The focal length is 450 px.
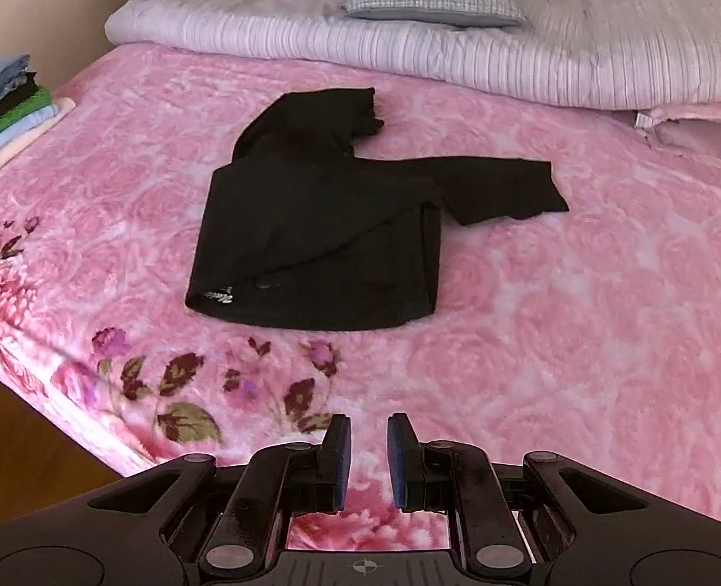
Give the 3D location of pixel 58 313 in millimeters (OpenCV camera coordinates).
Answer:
(-428, 24, 551)

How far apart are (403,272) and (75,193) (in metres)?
0.640

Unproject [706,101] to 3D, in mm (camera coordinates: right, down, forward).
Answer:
(653, -371, 632)

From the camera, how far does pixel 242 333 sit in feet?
1.695

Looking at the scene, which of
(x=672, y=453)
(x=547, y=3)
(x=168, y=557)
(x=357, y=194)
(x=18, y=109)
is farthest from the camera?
(x=547, y=3)

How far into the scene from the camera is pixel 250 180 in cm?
65.0

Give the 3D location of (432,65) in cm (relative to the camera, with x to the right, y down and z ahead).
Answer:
(14.8, -46.9, 85.8)

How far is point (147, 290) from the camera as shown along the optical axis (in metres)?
0.565

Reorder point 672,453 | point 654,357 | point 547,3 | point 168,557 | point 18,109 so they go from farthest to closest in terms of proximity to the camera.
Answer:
point 547,3 → point 18,109 → point 654,357 → point 672,453 → point 168,557

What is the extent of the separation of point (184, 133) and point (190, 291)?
1.466ft

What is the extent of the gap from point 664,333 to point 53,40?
100.63 inches

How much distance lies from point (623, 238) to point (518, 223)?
16.9cm

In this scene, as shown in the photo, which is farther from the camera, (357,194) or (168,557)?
(357,194)

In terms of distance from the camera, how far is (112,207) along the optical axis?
69.3 centimetres

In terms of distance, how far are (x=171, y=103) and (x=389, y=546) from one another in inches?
38.71

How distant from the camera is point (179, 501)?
7.0 cm

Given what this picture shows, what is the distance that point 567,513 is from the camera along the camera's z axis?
6.5 cm

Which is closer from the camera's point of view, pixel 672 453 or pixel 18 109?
pixel 672 453

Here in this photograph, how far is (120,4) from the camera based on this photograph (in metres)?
1.866

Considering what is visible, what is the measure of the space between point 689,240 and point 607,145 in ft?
0.844

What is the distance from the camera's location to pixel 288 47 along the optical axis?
95.8cm

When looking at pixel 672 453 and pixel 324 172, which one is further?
pixel 324 172

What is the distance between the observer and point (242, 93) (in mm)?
914
